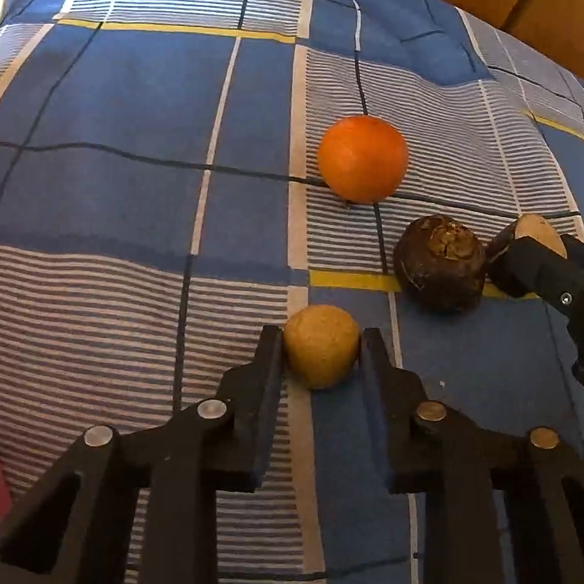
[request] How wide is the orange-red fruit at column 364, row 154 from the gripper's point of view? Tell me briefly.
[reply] Maybe 3.7 cm.
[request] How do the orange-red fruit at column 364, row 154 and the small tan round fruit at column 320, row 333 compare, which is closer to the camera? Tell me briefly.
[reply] The small tan round fruit is in front.
